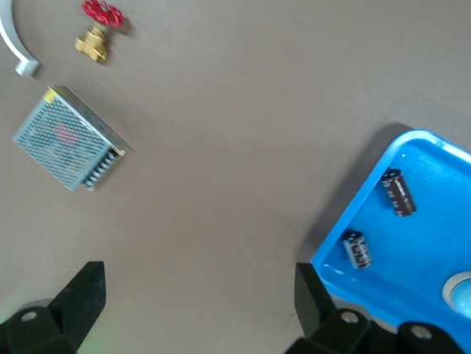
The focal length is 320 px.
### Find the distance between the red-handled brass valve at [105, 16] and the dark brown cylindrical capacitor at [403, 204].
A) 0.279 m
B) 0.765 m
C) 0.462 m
C

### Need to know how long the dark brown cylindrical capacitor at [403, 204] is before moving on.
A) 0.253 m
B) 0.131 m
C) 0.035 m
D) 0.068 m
D

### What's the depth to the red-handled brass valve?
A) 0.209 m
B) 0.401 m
B

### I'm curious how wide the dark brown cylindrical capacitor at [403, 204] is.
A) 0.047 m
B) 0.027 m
B

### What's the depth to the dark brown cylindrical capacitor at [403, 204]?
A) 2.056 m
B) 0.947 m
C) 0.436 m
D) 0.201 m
C

